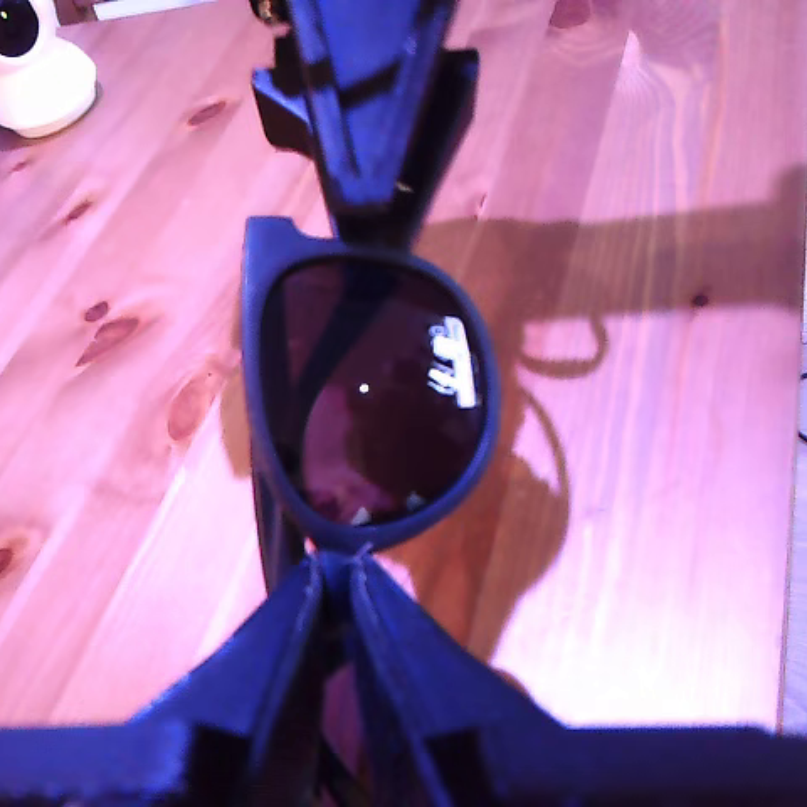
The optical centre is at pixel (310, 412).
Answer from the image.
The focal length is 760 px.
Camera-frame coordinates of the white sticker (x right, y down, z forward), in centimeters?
(2.7, -1.0, 14.2)
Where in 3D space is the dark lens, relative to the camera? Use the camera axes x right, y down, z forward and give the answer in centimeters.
(1.0, -0.5, 13.8)
